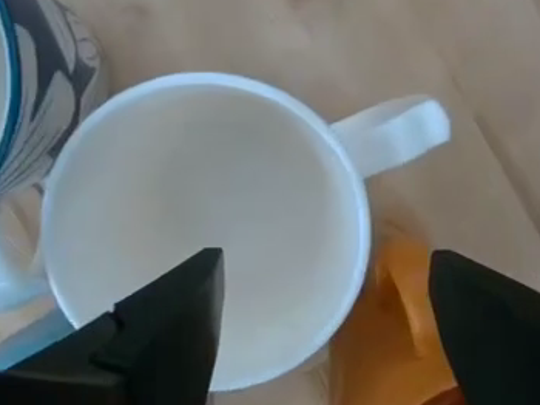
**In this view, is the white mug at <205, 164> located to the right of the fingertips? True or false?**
false

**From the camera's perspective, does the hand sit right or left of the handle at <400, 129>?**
left

